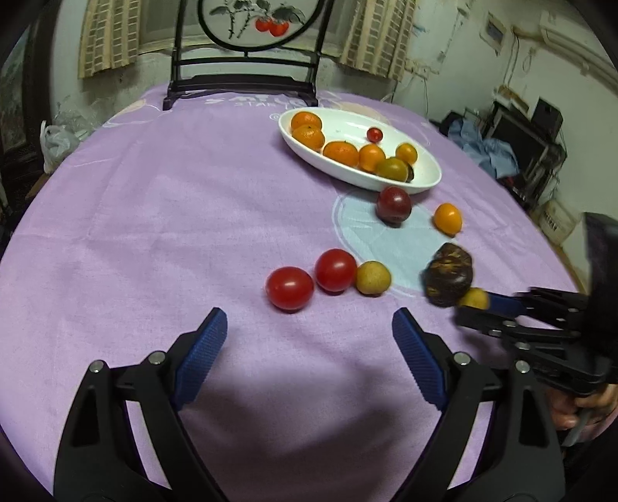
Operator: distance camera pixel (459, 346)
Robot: Around 15.2 cm.
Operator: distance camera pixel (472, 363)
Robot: Around 6.3 cm.
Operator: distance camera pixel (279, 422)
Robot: Around 10.2 cm.
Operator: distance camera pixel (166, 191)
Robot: Around 20.4 cm.
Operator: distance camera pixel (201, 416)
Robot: Around 9.4 cm.
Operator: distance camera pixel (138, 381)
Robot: Around 5.3 cm.
